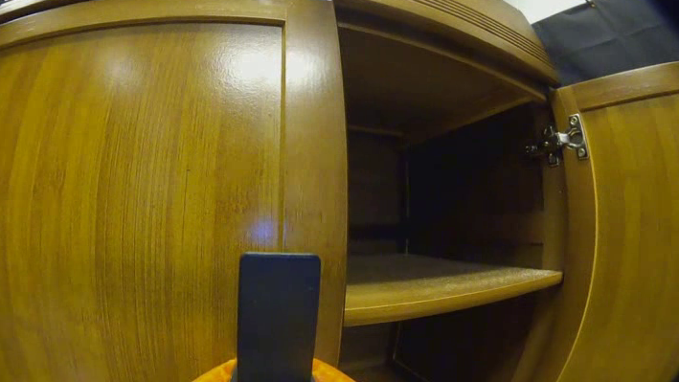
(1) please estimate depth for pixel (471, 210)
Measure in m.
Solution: 0.409 meters
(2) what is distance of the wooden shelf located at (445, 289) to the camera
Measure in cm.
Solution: 23.1 centimeters
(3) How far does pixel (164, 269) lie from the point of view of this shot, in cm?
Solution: 11.5 centimeters
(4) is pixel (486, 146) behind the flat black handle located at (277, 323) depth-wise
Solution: yes
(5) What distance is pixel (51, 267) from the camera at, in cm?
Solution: 9.2 centimeters
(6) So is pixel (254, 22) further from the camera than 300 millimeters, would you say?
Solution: no
